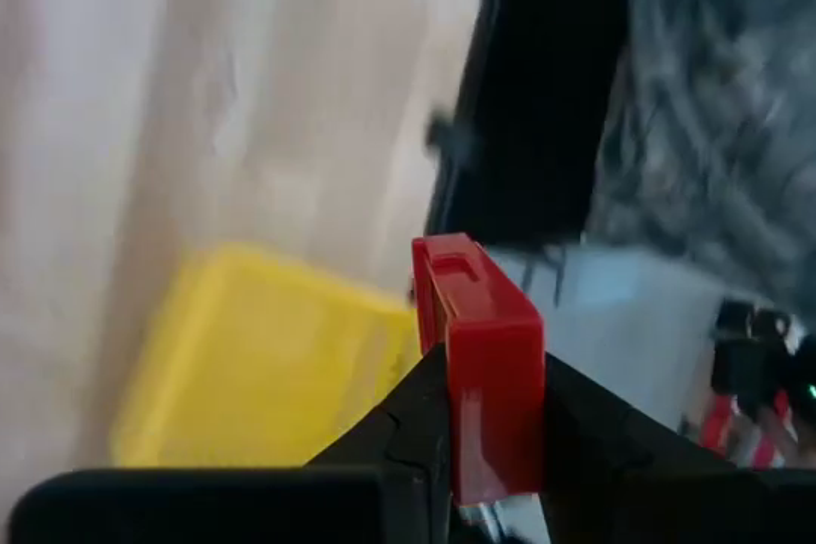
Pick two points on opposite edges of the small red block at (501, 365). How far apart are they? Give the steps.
True size: about 1.6 cm
Edges: (446, 372), (544, 360)
Apparent size = sqrt((544 - 446)^2 + (372 - 360)^2) = 99 px
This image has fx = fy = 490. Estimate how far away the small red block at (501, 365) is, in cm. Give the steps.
Depth = focal length * true size / apparent size = 490 * 1.6 / 99 = 7.9 cm
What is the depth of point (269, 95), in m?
0.229
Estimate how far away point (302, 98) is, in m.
0.242
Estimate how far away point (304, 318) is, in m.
0.275
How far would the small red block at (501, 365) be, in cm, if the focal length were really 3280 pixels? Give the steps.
Depth = focal length * true size / apparent size = 3280 * 1.6 / 99 = 53.0 cm
